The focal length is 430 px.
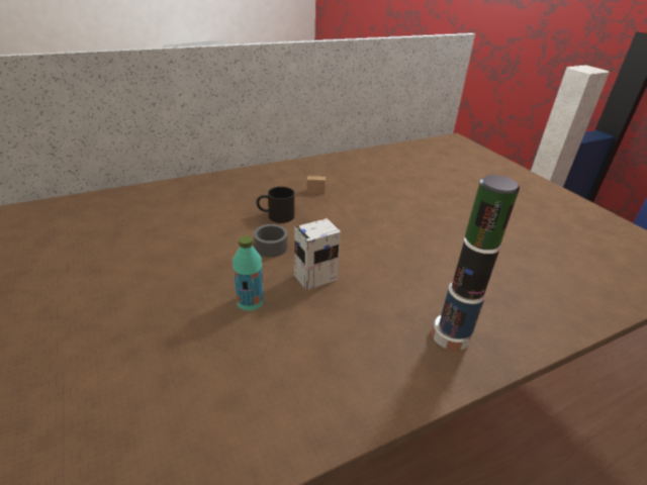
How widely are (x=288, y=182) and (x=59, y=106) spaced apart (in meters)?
0.75

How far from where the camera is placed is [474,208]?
0.76 m

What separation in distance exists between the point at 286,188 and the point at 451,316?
674 millimetres

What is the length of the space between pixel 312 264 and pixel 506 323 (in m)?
0.48

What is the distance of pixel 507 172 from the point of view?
170.1cm

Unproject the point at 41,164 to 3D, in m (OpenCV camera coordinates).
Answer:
(-0.895, -0.249, 1.362)

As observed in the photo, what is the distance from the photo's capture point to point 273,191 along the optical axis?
1.34 m

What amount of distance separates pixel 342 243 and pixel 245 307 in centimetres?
37.5

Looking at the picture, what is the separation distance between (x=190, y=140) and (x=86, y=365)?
2.981 ft

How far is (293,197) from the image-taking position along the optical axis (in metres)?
1.30

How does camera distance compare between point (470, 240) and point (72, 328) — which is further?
point (72, 328)

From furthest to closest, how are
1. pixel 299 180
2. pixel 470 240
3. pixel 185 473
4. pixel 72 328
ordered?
pixel 299 180
pixel 72 328
pixel 470 240
pixel 185 473

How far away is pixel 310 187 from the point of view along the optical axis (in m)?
1.47

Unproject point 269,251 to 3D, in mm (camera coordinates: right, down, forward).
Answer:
(-147, 23, 1166)

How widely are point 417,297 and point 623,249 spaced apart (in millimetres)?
710

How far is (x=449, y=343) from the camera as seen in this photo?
91.7cm

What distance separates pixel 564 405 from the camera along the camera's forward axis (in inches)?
66.99

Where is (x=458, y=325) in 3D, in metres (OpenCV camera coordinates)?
(0.280, 0.173, 0.887)

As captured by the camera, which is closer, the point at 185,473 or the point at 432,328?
the point at 185,473

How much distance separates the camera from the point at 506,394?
173.3 cm

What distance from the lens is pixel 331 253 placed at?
1.05m

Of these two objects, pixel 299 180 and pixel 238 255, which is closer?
pixel 238 255

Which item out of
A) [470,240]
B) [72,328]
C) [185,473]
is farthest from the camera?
[72,328]
